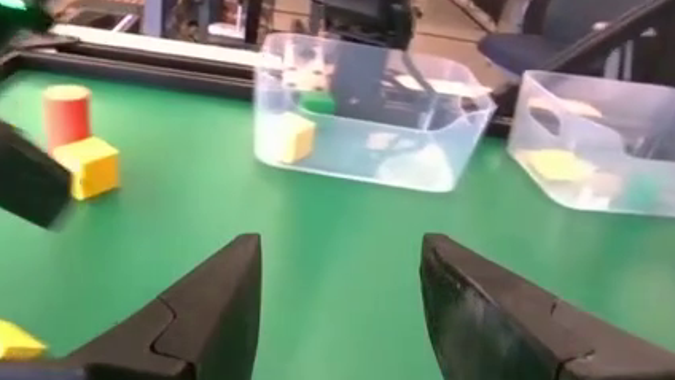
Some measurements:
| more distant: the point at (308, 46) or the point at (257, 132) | point at (308, 46) |
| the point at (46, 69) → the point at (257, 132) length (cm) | 26.3 |
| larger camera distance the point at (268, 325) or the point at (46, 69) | point at (46, 69) |
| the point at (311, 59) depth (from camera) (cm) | 52.4 |
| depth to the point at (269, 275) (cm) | 31.9 |
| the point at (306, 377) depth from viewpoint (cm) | 26.2 |
